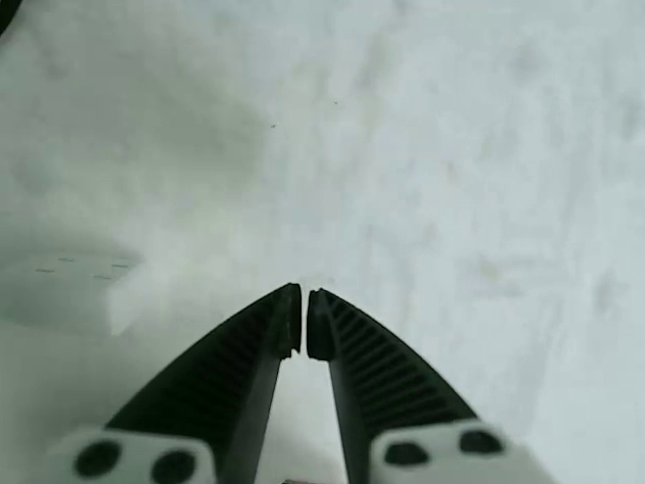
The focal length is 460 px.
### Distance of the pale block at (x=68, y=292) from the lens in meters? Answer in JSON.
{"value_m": 0.164}

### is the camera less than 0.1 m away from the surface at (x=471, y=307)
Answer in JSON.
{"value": false}

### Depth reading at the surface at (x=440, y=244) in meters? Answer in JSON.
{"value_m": 0.183}

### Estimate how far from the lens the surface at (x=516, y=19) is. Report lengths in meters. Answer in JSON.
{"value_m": 0.158}

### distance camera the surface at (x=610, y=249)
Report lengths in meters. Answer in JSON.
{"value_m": 0.181}

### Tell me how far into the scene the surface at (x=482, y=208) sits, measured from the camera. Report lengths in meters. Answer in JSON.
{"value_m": 0.178}

